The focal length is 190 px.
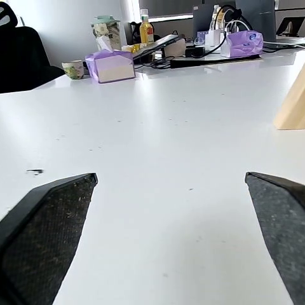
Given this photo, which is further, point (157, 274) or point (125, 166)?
point (125, 166)

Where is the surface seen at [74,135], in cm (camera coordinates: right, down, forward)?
(-10.2, -2.2, 26.3)

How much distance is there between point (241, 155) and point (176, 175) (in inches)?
2.69

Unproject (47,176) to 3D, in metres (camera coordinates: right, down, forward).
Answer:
(-0.098, 0.023, 0.187)

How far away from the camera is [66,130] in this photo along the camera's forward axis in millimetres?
283

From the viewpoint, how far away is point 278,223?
6.5cm

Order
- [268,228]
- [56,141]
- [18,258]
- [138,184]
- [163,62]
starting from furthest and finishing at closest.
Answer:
[163,62], [56,141], [138,184], [268,228], [18,258]

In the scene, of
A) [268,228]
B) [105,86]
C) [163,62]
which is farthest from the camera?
[163,62]

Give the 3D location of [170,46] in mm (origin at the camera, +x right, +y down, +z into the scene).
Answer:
(75, -426, 807)

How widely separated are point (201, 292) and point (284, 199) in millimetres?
59

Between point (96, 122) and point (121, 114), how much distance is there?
0.150 ft

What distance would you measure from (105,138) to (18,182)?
0.327 feet

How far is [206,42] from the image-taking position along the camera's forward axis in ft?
2.824

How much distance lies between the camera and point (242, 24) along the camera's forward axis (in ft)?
2.647

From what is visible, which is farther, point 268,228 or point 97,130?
point 97,130

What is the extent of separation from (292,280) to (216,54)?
86.0 centimetres

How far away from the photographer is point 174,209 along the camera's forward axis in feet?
0.438

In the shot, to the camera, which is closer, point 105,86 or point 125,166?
point 125,166

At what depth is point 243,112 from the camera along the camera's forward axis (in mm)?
280

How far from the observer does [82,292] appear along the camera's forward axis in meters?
0.091

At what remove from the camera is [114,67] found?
0.522m

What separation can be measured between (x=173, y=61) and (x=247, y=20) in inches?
15.90

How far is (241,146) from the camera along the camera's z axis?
0.196 m
